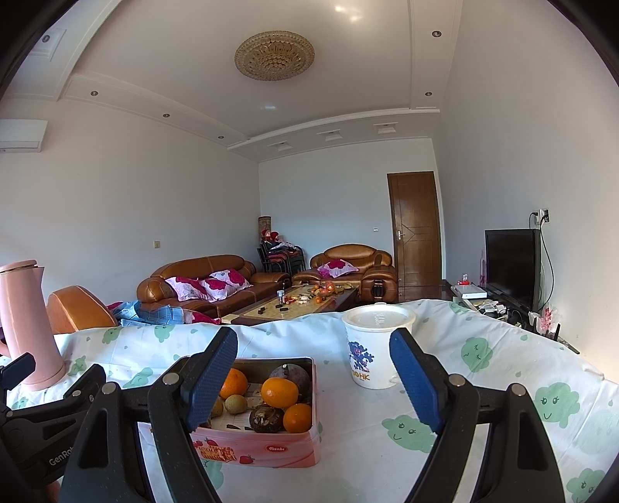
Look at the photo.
- camera to the white mug at (371, 356) distance pls
In feet, please. A rough figure will do. Leave out the unit.
= 1
- Straight-line distance, the point at (169, 102) to the white mug at (371, 356)? In feet, please. A rough figure will do. Leave out the unit.
= 11
- What is the range offset of the point at (388, 240) behind the point at (189, 168)? In feet, please. A rough figure will do. Leave out the unit.
= 4
